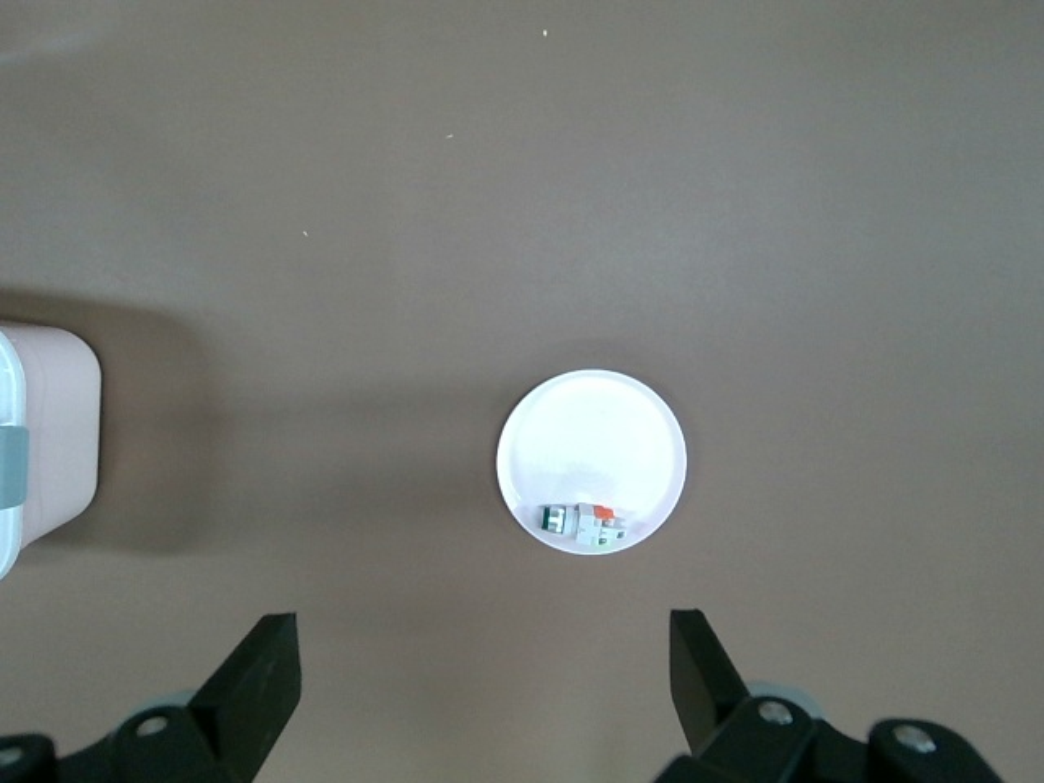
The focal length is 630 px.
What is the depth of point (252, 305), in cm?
62.0
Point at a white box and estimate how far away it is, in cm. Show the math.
Pixel: (49, 367)
Endpoints: (50, 328), (50, 530)
Apparent span = 530 - 328 = 202 px
Real span ≈ 18.6 cm
Distance from the camera = focal length × real span / apparent span = 630 × 18.6 / 202 = 58.0 cm
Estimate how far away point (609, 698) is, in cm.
66.5
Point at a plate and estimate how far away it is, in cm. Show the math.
Pixel: (592, 439)
Endpoints: (498, 461), (685, 461)
Apparent span = 685 - 498 = 187 px
Real span ≈ 18.4 cm
Distance from the camera = focal length × real span / apparent span = 630 × 18.4 / 187 = 62.0 cm
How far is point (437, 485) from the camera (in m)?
0.64
